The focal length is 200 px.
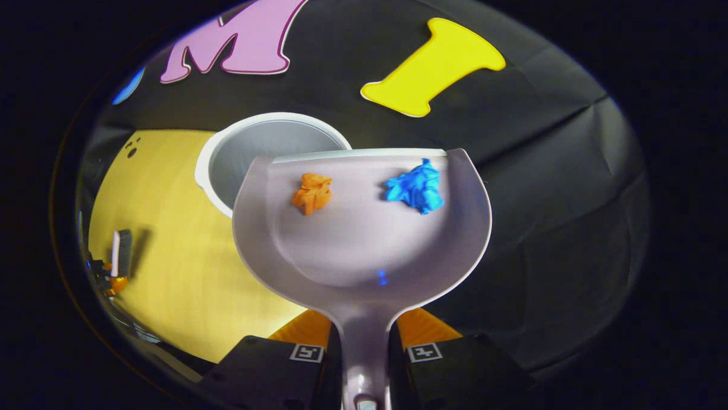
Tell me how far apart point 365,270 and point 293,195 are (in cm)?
9.9

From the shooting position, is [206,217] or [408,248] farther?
[206,217]

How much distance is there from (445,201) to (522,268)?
0.526m

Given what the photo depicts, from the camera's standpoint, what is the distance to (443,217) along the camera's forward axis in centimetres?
16.1

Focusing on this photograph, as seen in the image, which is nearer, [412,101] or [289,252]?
[289,252]

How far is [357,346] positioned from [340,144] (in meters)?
0.307

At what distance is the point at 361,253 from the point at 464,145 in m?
0.455

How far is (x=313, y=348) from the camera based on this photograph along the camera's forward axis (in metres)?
0.062

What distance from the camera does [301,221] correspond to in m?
0.165

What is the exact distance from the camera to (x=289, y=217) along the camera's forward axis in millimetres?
167

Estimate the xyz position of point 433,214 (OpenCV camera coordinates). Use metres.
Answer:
(0.062, 0.009, 0.163)

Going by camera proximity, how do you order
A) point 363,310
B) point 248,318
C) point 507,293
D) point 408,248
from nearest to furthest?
point 363,310
point 408,248
point 248,318
point 507,293

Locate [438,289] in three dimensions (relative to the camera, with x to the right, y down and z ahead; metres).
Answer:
(0.052, 0.065, 0.114)

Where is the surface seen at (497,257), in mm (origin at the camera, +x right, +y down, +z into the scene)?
(410, 177, 467)

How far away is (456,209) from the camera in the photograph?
162mm

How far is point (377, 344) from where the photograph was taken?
8.0 cm

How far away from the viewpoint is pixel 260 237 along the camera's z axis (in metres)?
0.146

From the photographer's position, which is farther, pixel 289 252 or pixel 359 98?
pixel 359 98

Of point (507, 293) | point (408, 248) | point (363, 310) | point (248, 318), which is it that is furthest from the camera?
point (507, 293)

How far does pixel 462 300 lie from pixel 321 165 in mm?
649

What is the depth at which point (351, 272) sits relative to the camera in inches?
5.83

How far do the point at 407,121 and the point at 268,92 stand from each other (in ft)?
1.106

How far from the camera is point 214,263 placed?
31.3 cm
